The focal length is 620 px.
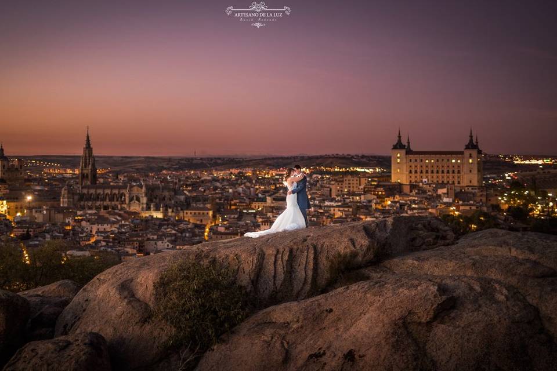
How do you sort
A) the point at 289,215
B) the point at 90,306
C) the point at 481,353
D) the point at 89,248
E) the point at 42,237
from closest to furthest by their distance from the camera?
the point at 481,353 → the point at 90,306 → the point at 289,215 → the point at 89,248 → the point at 42,237

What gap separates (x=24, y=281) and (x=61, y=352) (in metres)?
21.4

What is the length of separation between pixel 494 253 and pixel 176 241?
64.3 meters

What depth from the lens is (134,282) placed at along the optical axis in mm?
14461

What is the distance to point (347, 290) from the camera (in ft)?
41.3

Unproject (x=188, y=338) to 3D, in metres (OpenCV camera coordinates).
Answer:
(-1.90, 3.24, 13.08)

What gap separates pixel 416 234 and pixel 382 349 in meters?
6.02

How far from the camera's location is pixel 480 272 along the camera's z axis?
43.2ft

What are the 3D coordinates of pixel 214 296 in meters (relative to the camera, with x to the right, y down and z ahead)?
(-1.36, 2.36, 13.16)

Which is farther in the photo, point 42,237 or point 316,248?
point 42,237

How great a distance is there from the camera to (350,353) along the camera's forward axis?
1141 centimetres

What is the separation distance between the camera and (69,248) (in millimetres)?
60500

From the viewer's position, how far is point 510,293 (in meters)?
12.1

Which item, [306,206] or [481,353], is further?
[306,206]

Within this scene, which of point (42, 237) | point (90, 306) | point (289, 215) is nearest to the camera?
point (90, 306)

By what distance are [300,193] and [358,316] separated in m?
5.95

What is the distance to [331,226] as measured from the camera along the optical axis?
52.3 ft

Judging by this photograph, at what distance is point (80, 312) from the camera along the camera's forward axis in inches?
571

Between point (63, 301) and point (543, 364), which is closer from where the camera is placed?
point (543, 364)

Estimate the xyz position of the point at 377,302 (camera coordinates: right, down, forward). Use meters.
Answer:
(1.90, 2.26, 11.91)

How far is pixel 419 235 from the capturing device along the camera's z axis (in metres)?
16.6

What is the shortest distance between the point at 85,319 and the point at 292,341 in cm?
511

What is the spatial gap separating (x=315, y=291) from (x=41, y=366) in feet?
19.6
